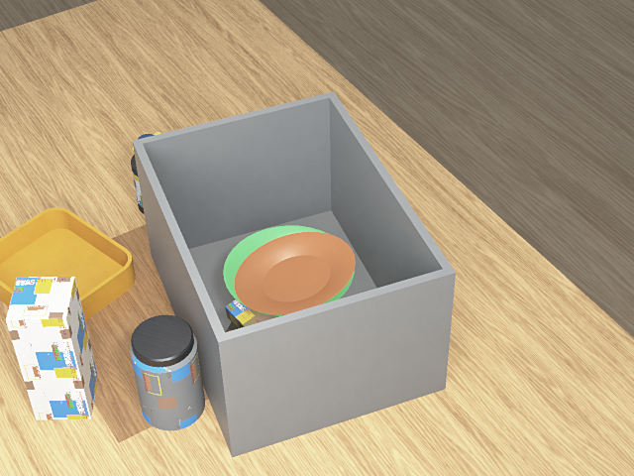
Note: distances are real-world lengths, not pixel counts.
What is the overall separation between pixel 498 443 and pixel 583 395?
14.4cm

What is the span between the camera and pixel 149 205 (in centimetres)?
159.0

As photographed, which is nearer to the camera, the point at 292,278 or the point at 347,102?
the point at 292,278

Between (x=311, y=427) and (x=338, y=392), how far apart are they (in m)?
0.067

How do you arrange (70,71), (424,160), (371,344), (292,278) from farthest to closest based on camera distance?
(70,71), (424,160), (292,278), (371,344)

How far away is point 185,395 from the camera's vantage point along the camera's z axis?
1.443 m

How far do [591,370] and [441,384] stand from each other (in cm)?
21.0

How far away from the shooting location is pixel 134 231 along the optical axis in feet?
5.802

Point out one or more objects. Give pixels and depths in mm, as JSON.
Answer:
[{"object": "jar", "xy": [167, 372], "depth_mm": 1402}, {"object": "tray", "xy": [66, 255], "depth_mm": 1728}]

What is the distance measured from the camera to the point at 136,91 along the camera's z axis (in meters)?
2.038

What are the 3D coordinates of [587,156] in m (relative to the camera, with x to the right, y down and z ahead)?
(0.780, -0.235, 3.287)

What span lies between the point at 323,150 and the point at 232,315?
0.309 metres

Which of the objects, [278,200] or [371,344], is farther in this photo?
[278,200]

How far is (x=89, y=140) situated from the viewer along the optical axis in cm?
193.8

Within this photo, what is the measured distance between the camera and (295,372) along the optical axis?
54.73 inches

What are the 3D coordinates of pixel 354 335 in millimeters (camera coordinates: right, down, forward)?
(45, 118, 1385)

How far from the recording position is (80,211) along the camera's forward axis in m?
1.805

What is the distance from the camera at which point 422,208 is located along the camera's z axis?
1.794m
